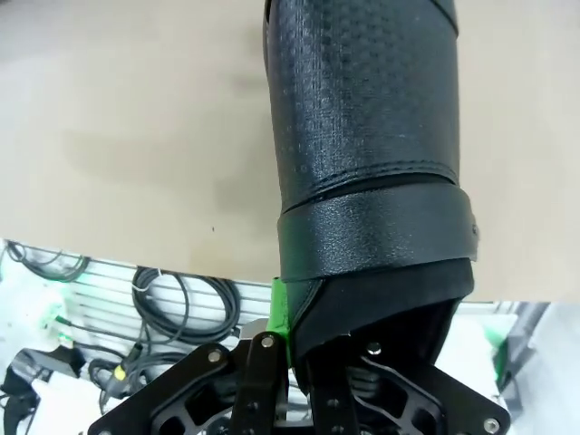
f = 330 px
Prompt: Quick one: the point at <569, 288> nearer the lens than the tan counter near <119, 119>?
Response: no

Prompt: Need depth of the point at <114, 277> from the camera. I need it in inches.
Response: ~19.8 in

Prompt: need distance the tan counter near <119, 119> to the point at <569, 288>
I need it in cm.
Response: ~49.6 cm

